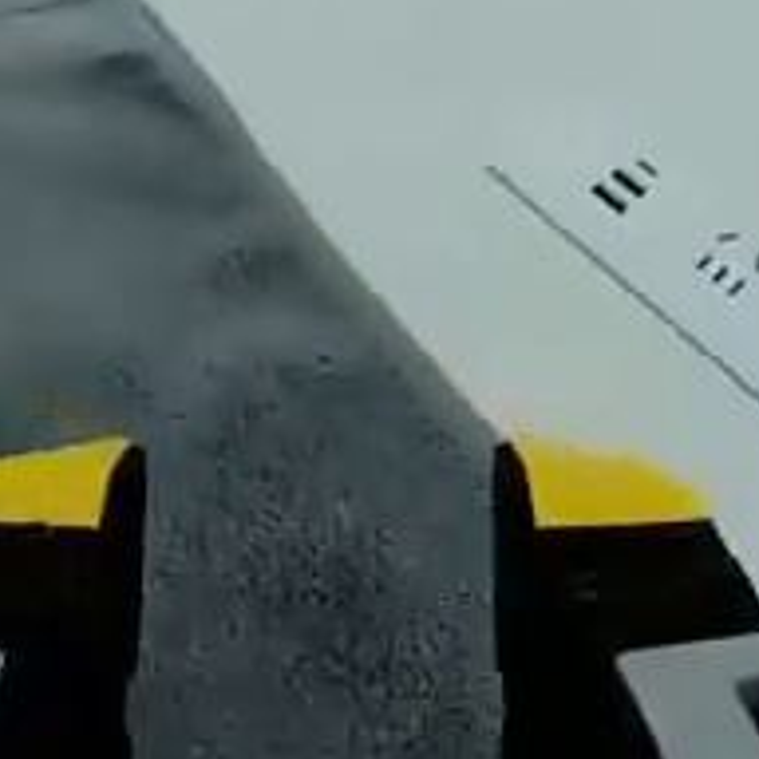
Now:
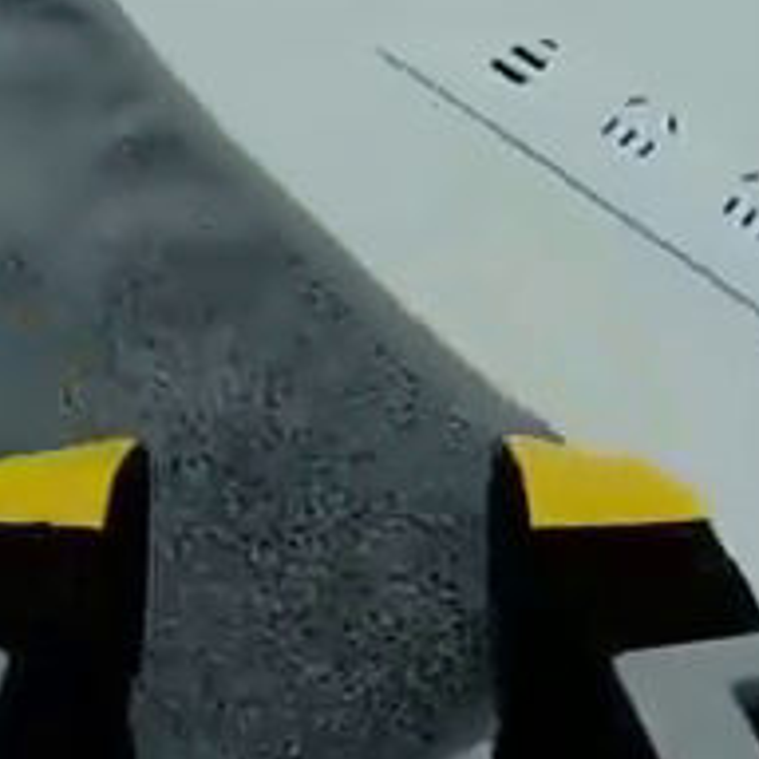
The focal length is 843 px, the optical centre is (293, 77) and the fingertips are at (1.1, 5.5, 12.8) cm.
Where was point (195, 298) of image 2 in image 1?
[307, 429]
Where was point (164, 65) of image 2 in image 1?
[271, 167]
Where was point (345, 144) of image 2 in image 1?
[455, 270]
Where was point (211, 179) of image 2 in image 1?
[324, 302]
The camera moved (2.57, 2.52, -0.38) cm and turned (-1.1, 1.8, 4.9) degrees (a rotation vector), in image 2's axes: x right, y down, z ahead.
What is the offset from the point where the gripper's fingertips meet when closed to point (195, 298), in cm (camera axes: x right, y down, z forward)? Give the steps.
Match in image 1: (307, 429)
Lens distortion: significant, but it mostly cancels in the depth
Without the rotation = (307, 429) rotated by (1.1, -1.8, -4.9) degrees = (310, 409)
Shift in x = 310 - 195 = 115 px
Pixels from centre = 310 - 293 = 17 px
Depth = (focal length × move right - pixels from centre × move ahead) / shift = (843 × 2.57 - 17 × (-0.38)) / 115 = (2166.51 - (-6.46)) / 115 = 2172.97 / 115 = 18.9 cm
Right of the camera = (x - centre x) × depth / focal length = (195 - 293) × 18.9 / 843 = -2.2 cm
Down from the camera = (y - centre y) × depth / focal length = (298 - 77) × 18.9 / 843 = 5.0 cm
Offset = (right, down, depth) - fingertips = (-2.2, 5.0, 18.9) - (1.1, 5.5, 12.8) = (-3.3, -0.5, 6.1) cm
If I closed now, would that point be between the fingertips? no
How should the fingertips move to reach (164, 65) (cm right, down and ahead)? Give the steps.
Match in image 1: (271, 167)
Lens distortion: small
Without the rotation = (271, 167) rotated by (1.1, -1.8, -4.9) degrees = (252, 153)
Shift in x = 252 - 164 = 88 px
Pixels from centre = 252 - 293 = -41 px
Depth = (focal length × move right - pixels from centre × move ahead) / shift = (843 × 2.57 - (-41) × (-0.38)) / 88 = (2166.51 - 15.58) / 88 = 2150.93 / 88 = 24.4 cm
Right of the camera = (x - centre x) × depth / focal length = (164 - 293) × 24.4 / 843 = -3.7 cm
Down from the camera = (y - centre y) × depth / focal length = (65 - 77) × 24.4 / 843 = -0.3 cm
Offset = (right, down, depth) - fingertips = (-3.7, -0.3, 24.4) - (1.1, 5.5, 12.8) = (-4.8, -5.8, 11.6) cm
If I closed now, would that point be between the fingertips? no
